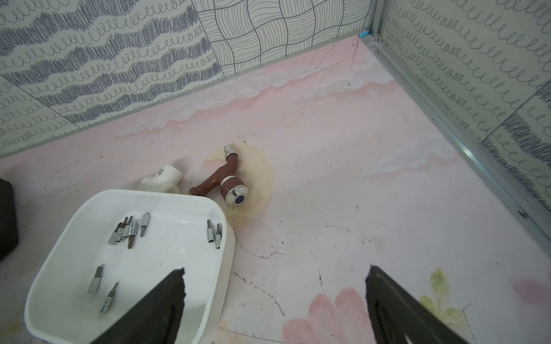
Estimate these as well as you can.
Operator: If the end effector travels 47 centimeters straight along where it's pointed, does it stop short of the white pipe elbow seen at (162, 179)?
Robot: Nope.
Operator: In this image, how far are the gripper's fingertips from the brown tap seen at (229, 182)? (Unit: cm) Digits only.
Robot: 21
Operator: Sideways move to line up with the white pipe elbow seen at (162, 179), please. (Unit: cm) Digits only. Count left as positive.
Robot: +18
